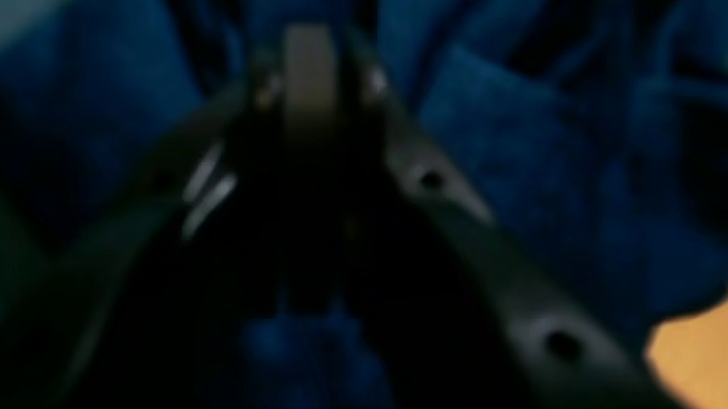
| far object pixel (346, 363) vs pixel (511, 282) | Pixel (346, 363) |
| pixel (0, 4) distance from pixel (17, 62) | 35 millimetres |
| d(pixel (242, 117), pixel (346, 363)) | 93 millimetres |
| estimated 3D distance, pixel (489, 246) to pixel (511, 282) | 6 millimetres |
| measured depth of pixel (17, 275) | 158 millimetres |
| depth at pixel (489, 246) | 76 millimetres |
